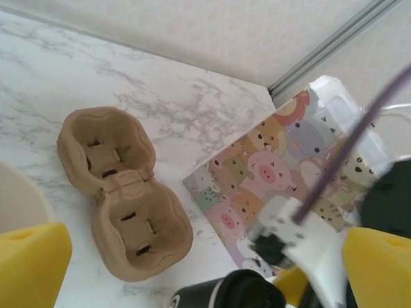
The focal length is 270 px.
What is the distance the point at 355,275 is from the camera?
0.289 ft

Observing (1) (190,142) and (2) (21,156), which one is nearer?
(2) (21,156)

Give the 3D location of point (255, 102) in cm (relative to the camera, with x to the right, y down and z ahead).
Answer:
(14.1, -14.6, 77.0)

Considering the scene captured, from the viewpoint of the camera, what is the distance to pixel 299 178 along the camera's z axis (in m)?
0.34

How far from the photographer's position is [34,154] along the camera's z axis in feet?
1.14

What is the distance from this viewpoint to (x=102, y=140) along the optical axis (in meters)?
0.37

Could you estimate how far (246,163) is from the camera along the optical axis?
14.94 inches

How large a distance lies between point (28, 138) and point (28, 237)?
33.1 centimetres

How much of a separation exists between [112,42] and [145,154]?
0.30m

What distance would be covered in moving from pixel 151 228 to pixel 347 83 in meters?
0.67

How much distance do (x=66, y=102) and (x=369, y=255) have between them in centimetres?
43.5

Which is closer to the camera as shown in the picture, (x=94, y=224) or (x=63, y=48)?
(x=94, y=224)

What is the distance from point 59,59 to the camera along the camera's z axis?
1.441 ft

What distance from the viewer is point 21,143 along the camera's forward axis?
1.133ft

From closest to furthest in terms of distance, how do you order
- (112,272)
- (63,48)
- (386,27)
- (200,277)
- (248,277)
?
(248,277)
(112,272)
(200,277)
(63,48)
(386,27)

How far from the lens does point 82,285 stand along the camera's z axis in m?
0.31

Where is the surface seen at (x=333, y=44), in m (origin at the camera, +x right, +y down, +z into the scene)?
(0.356, -0.307, 0.754)

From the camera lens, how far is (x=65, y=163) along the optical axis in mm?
313

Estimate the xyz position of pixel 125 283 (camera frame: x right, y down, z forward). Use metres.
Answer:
(-0.102, 0.164, 0.342)

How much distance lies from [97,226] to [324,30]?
0.74 m

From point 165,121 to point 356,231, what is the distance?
460 mm

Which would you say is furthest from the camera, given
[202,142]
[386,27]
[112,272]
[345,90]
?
[386,27]

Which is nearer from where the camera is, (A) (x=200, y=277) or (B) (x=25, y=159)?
(B) (x=25, y=159)
